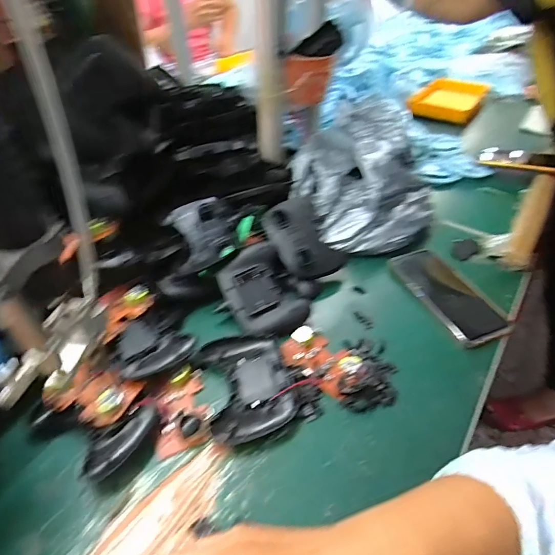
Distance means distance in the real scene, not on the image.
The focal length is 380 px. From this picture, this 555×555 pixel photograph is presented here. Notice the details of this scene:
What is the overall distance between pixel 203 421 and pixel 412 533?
22.3cm

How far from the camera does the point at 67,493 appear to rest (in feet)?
1.114

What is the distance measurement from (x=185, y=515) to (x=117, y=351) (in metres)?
0.175

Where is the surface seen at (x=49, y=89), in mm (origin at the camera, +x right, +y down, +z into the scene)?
(-129, -106, 217)

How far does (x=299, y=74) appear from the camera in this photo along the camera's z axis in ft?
1.883

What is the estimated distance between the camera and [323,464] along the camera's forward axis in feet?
1.170

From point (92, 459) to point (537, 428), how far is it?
1.276 metres

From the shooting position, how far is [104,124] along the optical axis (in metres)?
0.448

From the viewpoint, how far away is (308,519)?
1.036ft

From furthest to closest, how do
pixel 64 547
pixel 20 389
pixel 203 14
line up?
pixel 203 14 → pixel 64 547 → pixel 20 389

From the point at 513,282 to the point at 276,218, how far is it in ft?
1.126

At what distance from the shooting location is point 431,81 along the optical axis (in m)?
1.113

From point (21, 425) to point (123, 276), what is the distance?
20.2 cm

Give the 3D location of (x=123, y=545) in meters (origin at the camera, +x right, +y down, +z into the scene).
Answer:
(-0.126, 0.219, 0.313)

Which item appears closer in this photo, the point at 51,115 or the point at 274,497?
the point at 51,115

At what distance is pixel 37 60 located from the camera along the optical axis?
208mm

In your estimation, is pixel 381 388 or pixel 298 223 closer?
pixel 381 388

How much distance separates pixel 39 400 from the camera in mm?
385

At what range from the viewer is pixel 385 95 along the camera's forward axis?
102.7cm

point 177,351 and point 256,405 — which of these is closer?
point 256,405

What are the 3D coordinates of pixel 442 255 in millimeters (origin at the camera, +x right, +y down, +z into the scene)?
(249, -33, 580)

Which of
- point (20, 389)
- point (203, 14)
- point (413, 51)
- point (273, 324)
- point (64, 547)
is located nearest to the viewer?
point (20, 389)

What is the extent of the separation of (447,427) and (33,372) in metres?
0.358
